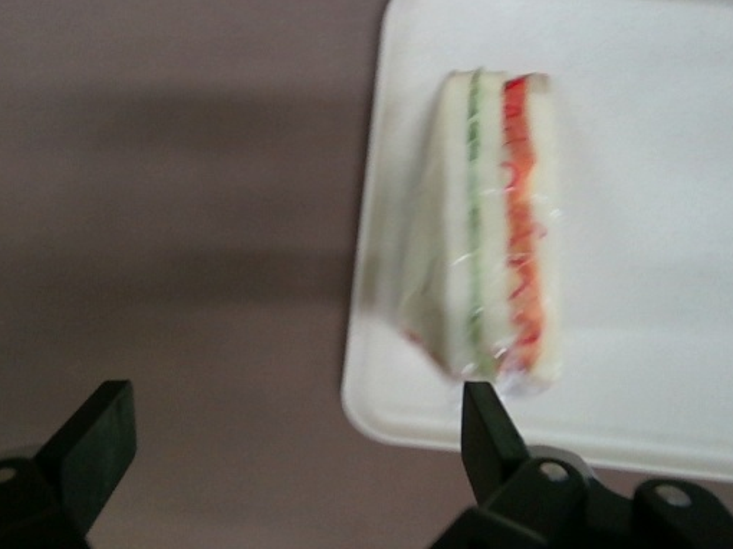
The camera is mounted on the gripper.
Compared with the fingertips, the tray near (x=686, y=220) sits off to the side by 19.4 centimetres to the right.
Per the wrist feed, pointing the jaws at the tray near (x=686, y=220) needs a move up.
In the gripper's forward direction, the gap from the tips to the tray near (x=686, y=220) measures 13.6 centimetres.
